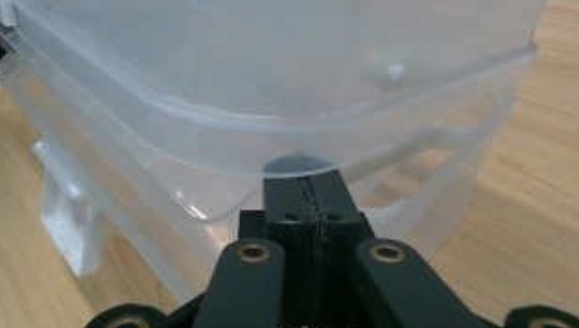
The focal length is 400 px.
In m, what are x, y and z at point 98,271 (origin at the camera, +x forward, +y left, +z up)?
(0.277, 0.136, -0.077)

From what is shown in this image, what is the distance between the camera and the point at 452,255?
0.824 ft

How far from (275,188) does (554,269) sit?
0.216 meters

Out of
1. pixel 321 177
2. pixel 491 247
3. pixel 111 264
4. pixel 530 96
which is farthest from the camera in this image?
pixel 530 96

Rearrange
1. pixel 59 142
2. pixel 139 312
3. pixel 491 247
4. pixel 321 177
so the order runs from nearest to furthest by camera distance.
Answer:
pixel 139 312 < pixel 321 177 < pixel 59 142 < pixel 491 247

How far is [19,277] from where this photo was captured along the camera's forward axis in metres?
0.282

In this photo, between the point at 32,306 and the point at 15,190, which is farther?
the point at 15,190

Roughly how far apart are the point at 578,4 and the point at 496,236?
0.292 meters

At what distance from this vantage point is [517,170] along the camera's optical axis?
286 mm

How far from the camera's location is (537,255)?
0.799 ft

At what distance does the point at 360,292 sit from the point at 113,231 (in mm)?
273

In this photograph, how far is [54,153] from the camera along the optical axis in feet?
0.745

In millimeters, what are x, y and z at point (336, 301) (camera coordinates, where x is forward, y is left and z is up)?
(84, -10, -29)

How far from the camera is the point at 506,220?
26.2 cm

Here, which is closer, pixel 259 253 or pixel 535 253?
pixel 259 253

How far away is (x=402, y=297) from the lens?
6.2 centimetres

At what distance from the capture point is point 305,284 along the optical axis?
0.083 meters

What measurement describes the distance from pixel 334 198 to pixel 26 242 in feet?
1.017

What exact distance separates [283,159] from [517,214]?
0.219 meters

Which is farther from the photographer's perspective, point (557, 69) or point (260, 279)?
point (557, 69)

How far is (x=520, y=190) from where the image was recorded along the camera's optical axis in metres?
0.275

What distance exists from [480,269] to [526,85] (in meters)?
0.180

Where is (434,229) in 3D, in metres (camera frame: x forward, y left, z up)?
(0.238, -0.084, -0.038)
